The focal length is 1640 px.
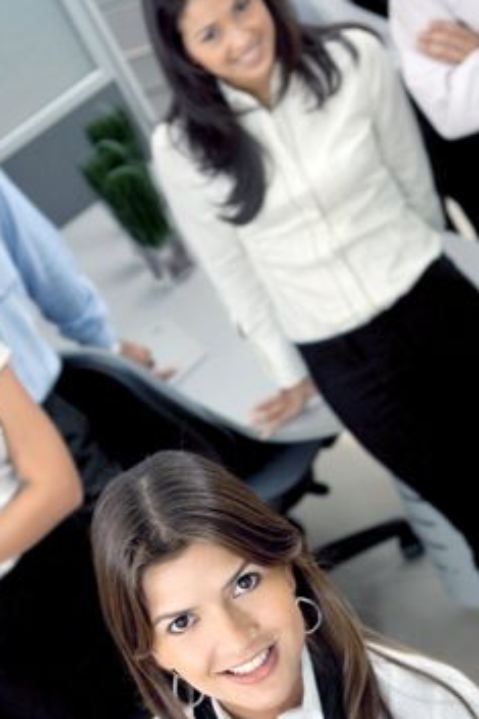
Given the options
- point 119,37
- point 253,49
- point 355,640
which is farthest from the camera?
point 119,37

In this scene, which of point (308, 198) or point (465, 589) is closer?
point (308, 198)

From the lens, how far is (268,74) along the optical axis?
222cm

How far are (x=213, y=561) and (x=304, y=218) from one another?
3.18ft

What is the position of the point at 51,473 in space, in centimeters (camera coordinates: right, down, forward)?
(-27, 16, 233)

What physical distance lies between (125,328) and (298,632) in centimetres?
188

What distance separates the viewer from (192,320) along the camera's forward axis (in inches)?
127

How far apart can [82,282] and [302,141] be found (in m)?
0.81

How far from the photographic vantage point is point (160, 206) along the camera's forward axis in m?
3.33

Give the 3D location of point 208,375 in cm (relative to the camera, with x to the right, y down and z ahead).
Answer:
(-6, 3, 301)

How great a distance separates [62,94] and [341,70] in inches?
63.6

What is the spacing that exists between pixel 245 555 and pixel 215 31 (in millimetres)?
977

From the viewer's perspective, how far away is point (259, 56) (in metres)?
2.19

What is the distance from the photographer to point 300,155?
7.39 feet

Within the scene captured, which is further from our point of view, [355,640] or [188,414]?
[188,414]

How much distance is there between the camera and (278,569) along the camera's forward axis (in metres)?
1.43

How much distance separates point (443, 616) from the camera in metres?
3.18

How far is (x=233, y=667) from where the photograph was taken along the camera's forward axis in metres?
1.41

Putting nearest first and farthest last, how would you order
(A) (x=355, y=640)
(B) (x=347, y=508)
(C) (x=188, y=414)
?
(A) (x=355, y=640) < (C) (x=188, y=414) < (B) (x=347, y=508)

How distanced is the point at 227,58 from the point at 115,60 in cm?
167

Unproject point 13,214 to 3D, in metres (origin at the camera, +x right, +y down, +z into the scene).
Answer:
(-0.40, -0.25, 2.88)

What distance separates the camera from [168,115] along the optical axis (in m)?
2.29

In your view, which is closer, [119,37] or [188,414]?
[188,414]
